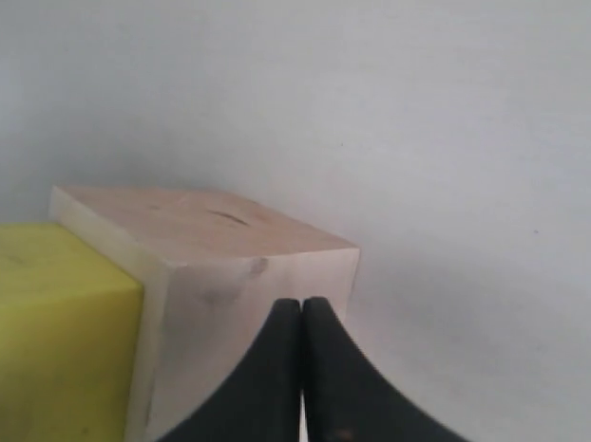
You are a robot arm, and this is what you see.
The range from the camera to point <388, 316> is 167 millimeters.
Relative to the camera, point <403, 61> sits at a depth of 159 millimeters.
The distance separating point <533, 42> and point <392, 379> is roughly 116 millimeters.
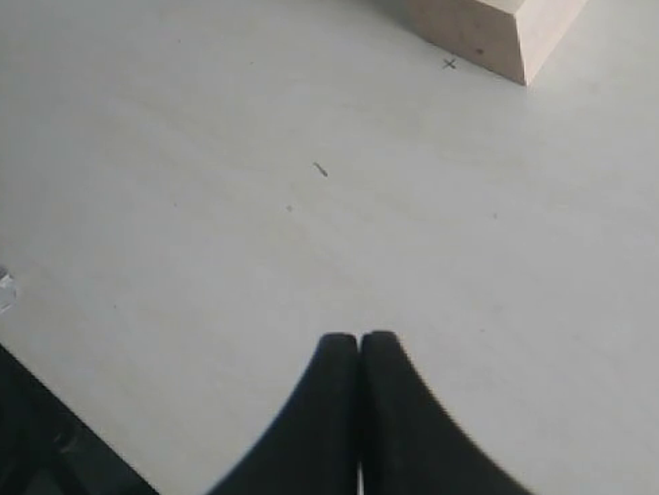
The range from the camera to point <434, 467> is 77 millimeters.
Relative to the camera, point <365, 115> sits at a depth of 430 millimeters.
The distance separating point <576, 127> and point <554, 324> is roughly 115 millimeters.
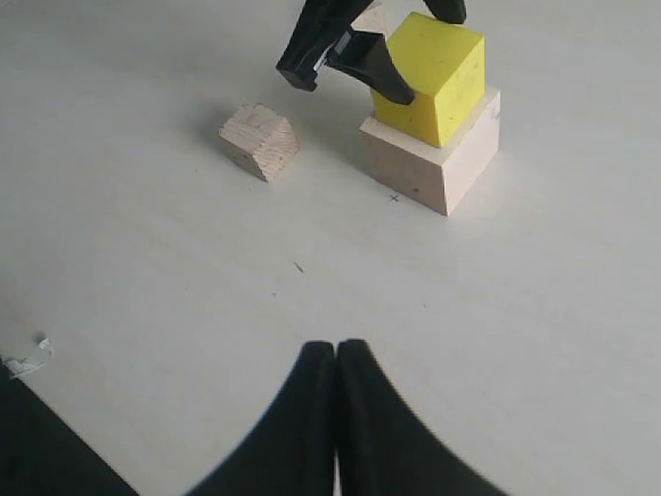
The range from the camera to point <541, 268> is 447 millimeters.
Relative to the camera, point <10, 355> sits at a depth of 528 millimeters.
The distance separating point <10, 355> and point <487, 220> is roughly 448 millimeters.
